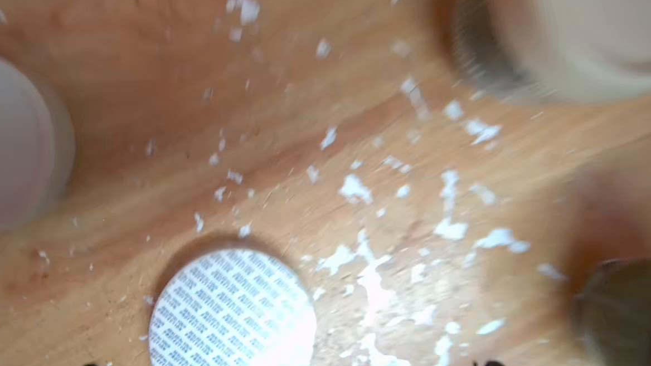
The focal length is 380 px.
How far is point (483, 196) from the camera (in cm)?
21.4
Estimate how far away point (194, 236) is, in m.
0.198
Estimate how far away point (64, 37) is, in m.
0.188
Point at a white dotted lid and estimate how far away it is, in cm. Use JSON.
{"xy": [236, 337], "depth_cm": 19.0}
